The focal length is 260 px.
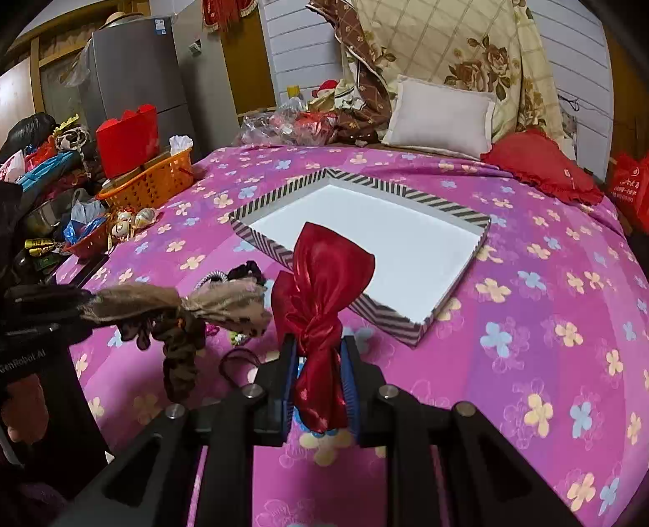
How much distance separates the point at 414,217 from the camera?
369 millimetres

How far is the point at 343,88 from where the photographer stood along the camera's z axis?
91.8 cm

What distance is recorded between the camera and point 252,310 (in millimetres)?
178

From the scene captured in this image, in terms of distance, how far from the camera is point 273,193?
42.7 centimetres

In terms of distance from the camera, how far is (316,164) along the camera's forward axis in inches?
25.05

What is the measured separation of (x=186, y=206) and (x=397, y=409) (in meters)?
0.597

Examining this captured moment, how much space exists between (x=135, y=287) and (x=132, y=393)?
154 millimetres

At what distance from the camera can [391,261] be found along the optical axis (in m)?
0.300

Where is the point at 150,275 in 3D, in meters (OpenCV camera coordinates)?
(-0.283, 0.016, 0.346)

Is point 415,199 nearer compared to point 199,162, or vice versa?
point 415,199

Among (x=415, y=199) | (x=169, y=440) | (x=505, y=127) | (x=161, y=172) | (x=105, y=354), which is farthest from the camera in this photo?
(x=505, y=127)

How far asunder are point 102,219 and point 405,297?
660 millimetres

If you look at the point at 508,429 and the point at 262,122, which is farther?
the point at 262,122

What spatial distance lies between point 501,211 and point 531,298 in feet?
0.724

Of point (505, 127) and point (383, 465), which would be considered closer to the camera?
point (383, 465)

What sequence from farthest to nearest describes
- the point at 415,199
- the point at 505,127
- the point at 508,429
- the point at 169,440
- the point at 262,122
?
1. the point at 262,122
2. the point at 505,127
3. the point at 415,199
4. the point at 508,429
5. the point at 169,440

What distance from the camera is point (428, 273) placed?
277 millimetres

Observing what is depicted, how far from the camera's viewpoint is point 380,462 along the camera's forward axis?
0.135 meters

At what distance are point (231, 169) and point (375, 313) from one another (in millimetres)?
705

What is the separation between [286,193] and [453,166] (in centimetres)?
37.7

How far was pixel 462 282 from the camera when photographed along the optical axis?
262 millimetres

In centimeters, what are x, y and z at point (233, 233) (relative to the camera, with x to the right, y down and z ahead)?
(-15.2, -5.0, 40.4)

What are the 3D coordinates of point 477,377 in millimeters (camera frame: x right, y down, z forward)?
(132, 95, 173)
